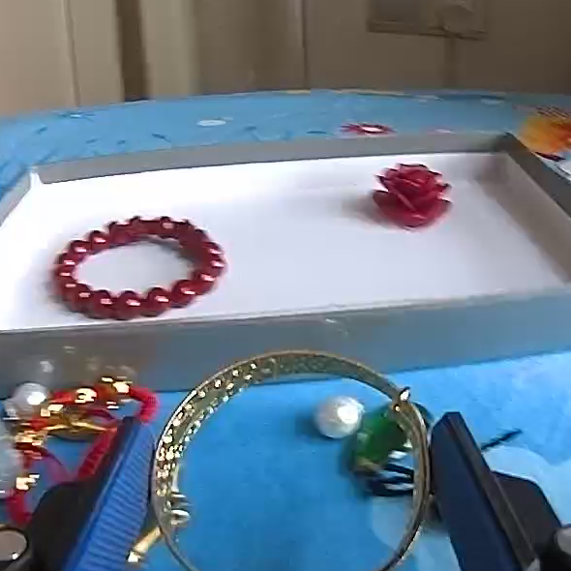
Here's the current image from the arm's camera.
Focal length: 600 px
Is the red rose-shaped ornament at (410, 197) narrow enough for a 9 cm grip? (yes/no)
Answer:
Yes.
Horizontally speaking, does the red rose-shaped ornament at (410, 197) need to move left or right to be in the middle of the image?
Answer:
Left.
